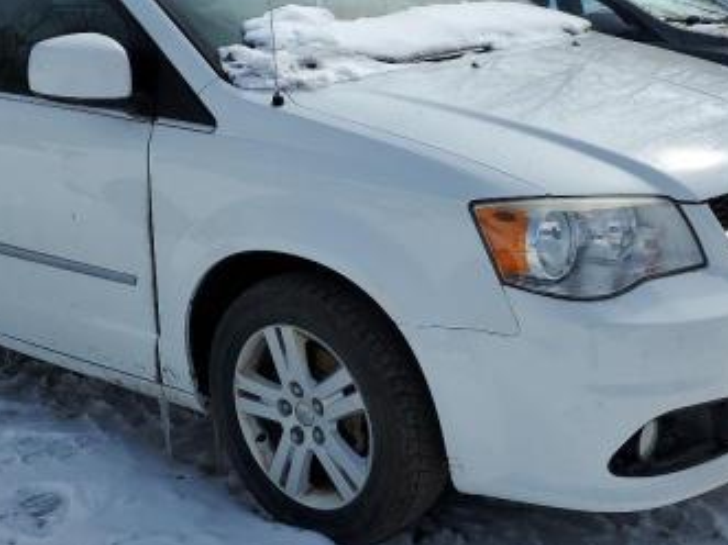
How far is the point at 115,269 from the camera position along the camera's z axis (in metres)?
3.42

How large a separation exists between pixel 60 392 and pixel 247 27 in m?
1.68

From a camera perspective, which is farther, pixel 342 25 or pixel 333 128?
pixel 342 25

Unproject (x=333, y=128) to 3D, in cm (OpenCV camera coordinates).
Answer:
(-8, -36, 292)

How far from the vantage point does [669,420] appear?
9.25 feet

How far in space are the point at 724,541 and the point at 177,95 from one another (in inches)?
74.5

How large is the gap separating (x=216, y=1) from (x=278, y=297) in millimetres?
973

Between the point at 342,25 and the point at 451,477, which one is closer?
the point at 451,477

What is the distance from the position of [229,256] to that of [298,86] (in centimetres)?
49

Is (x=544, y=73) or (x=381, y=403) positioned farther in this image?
(x=544, y=73)

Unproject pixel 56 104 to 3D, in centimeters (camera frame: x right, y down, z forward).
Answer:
(-95, -52, 349)

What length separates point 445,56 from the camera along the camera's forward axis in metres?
3.51

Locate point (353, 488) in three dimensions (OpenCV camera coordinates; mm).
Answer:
(-31, 567, 3059)

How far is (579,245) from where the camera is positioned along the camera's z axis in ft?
8.77

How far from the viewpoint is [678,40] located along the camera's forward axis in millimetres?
7106

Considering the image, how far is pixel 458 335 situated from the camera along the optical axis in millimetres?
2725

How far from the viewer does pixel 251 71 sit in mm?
3160

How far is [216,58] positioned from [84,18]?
55cm

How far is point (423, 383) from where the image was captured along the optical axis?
2.88 metres

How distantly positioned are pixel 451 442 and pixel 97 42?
4.81 ft

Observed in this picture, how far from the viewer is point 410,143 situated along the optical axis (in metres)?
2.82
